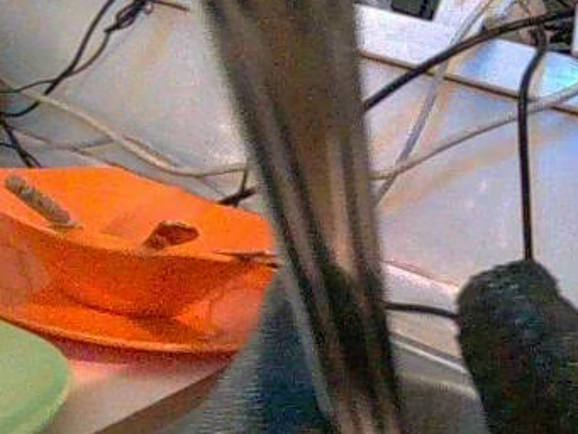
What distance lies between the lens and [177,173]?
633 mm

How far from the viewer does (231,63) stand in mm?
64

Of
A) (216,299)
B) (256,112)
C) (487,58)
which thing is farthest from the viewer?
(487,58)

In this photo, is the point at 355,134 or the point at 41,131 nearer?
the point at 355,134

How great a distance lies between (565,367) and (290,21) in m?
0.047

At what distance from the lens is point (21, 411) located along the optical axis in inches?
10.28

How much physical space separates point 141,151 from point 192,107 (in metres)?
0.063

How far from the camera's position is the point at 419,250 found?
55.7cm

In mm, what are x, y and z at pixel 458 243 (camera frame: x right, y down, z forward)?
(137, 21, 542)

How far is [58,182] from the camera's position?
48.2 cm

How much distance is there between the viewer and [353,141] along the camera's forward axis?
0.233 ft

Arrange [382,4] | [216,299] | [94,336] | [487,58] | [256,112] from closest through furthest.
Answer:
[256,112] → [94,336] → [216,299] → [487,58] → [382,4]

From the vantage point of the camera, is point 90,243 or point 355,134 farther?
point 90,243

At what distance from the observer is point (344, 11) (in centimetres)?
6.6

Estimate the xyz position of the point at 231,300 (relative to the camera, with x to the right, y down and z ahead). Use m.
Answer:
(-0.035, 0.052, 0.427)

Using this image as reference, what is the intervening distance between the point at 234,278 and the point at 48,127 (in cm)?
37.3

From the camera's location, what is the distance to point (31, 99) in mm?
708

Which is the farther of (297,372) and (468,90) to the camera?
(468,90)

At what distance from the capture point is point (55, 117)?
2.296ft

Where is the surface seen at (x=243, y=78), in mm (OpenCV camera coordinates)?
(-4, -13, 64)

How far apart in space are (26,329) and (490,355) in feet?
1.029

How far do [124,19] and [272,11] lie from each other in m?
0.547

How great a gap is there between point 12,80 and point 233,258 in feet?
1.500
